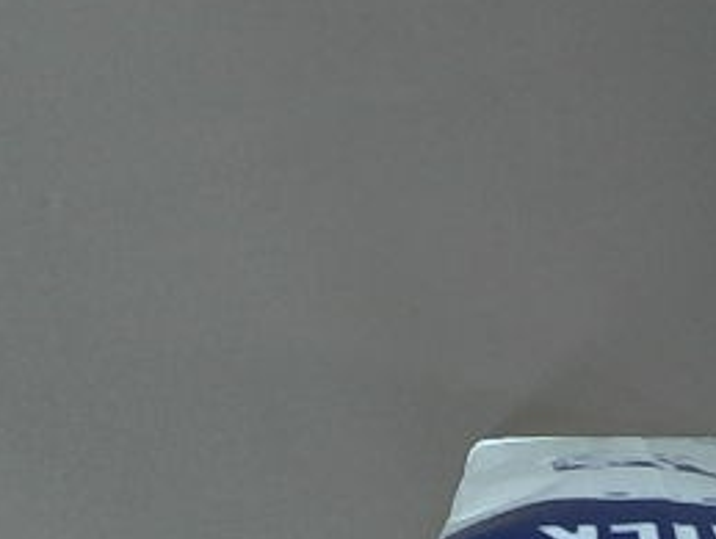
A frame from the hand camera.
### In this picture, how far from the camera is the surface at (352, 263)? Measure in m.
0.327 meters or so.

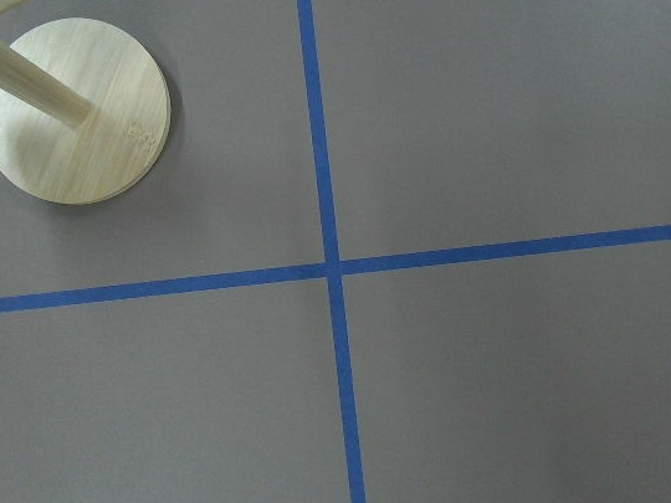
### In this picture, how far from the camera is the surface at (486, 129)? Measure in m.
0.399 meters or so.

